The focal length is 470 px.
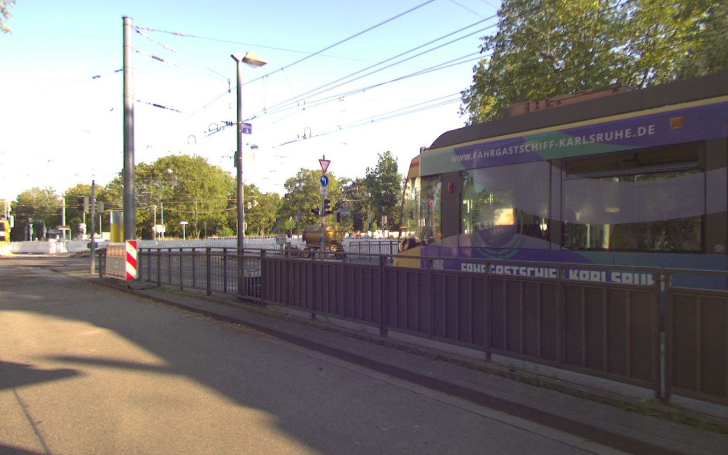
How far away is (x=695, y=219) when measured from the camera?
5472mm

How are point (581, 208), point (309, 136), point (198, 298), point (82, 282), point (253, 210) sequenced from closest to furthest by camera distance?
1. point (581, 208)
2. point (198, 298)
3. point (82, 282)
4. point (309, 136)
5. point (253, 210)

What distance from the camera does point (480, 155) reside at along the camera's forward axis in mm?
7605

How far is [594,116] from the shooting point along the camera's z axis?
21.2ft

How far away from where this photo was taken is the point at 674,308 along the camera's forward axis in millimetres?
3334

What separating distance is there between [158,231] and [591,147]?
7160 cm

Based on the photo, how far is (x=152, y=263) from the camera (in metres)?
11.6

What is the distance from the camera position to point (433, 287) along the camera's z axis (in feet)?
16.2

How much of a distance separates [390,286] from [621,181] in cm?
324

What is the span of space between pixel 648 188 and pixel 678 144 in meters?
0.57

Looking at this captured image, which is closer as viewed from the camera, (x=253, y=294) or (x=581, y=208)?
(x=581, y=208)

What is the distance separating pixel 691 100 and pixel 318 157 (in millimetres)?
19531

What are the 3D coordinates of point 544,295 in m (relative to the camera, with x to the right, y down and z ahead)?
(1.54, 0.56, 4.05)

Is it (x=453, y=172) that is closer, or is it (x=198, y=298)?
(x=453, y=172)

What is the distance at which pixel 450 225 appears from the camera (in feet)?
26.1

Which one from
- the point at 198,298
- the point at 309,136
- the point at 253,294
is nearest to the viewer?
the point at 253,294

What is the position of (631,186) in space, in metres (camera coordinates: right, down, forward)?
(3.32, -0.50, 5.93)

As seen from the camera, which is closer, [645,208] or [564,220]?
[645,208]

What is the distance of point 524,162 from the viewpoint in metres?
7.11

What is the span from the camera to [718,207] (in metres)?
5.25

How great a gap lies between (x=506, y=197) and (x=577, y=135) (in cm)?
132

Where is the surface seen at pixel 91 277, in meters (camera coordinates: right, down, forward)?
(-9.38, 1.68, 15.72)

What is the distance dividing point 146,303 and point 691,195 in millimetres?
9322
